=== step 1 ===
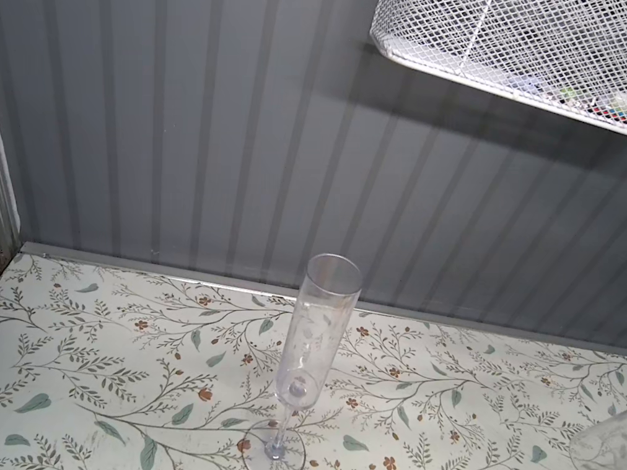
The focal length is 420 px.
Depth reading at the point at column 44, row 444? 37.9 centimetres
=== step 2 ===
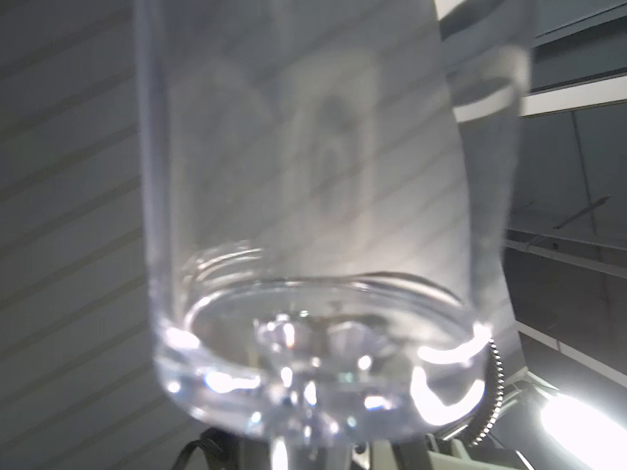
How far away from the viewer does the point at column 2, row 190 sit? 53.1 centimetres
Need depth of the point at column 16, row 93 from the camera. 52.5 centimetres
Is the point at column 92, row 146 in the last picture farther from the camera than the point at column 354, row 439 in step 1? Yes
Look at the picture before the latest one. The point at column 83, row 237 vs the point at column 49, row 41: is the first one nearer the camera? No
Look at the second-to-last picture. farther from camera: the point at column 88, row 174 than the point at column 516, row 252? No
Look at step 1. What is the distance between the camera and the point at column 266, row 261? 65.6 centimetres
